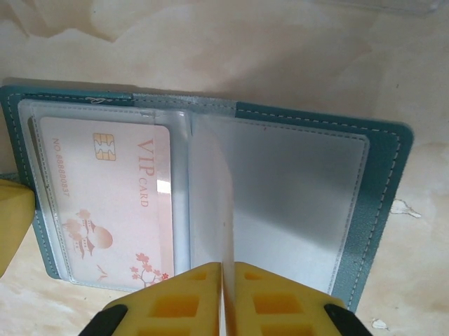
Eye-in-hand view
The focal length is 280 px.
If the camera pans steadily, which direction, left or right, keeps the pink VIP card at 106,203 in view the longest?

left

Is it true that the pink VIP card at 106,203 is anywhere but the left half of the image?

no

